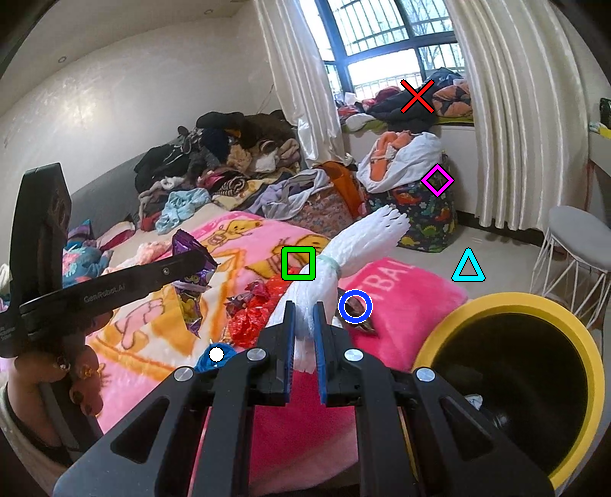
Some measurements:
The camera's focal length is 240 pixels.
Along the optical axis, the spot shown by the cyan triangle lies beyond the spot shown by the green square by 54.5 cm.
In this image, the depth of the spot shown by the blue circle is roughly 27.4 cm.
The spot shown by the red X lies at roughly 109.2 cm from the camera.
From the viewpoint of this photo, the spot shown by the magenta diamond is 96.0 cm away.
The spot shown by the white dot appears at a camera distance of 27.2 cm.
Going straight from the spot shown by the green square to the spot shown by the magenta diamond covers 90.1 cm.
